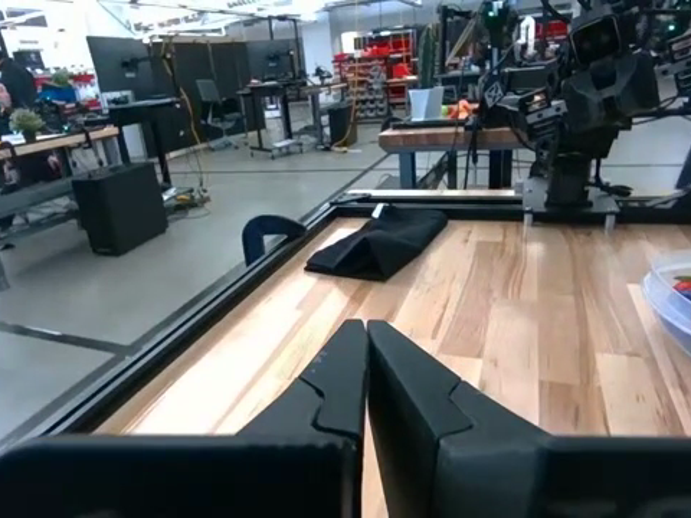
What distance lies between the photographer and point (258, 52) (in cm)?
548.7

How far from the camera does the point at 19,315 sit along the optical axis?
2542 mm

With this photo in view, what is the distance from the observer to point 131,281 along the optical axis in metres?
2.883

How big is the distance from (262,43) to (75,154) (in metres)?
2.780

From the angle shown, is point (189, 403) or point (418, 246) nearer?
point (189, 403)

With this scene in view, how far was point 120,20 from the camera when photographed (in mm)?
4697

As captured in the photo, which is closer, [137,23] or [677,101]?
[677,101]

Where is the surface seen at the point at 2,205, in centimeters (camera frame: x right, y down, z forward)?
(-223.6, -35.2, 294.0)

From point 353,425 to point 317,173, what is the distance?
16.858 ft

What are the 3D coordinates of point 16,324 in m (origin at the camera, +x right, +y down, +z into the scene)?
(-1.787, 0.356, 2.451)

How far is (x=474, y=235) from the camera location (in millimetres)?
671

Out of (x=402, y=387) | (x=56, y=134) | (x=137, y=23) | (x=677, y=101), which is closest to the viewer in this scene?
(x=402, y=387)

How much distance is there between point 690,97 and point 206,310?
22.25 inches

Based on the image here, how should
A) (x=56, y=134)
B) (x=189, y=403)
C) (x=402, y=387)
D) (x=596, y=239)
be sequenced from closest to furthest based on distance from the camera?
(x=402, y=387) < (x=189, y=403) < (x=596, y=239) < (x=56, y=134)

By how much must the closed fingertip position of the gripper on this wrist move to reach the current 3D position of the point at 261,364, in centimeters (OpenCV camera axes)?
(-8.3, 7.6, 31.0)

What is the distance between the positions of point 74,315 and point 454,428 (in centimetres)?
287.4

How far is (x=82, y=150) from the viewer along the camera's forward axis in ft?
11.743

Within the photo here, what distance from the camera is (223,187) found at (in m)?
4.956

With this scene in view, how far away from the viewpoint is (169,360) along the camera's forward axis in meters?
0.433

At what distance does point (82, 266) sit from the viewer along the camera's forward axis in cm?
316.2

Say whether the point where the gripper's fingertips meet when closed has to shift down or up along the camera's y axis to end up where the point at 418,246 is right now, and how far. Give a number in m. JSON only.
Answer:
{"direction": "up", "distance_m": 0.036}

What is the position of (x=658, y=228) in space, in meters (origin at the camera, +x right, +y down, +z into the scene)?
(0.421, -0.042, 0.637)

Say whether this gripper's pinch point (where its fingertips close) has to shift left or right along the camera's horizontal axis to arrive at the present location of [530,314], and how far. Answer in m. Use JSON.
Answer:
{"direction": "right", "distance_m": 0.174}

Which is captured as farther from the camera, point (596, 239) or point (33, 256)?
point (33, 256)

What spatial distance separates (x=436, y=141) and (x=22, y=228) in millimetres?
3380

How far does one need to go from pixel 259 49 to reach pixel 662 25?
561.1 cm

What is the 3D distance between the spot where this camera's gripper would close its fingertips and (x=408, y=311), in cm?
38.3
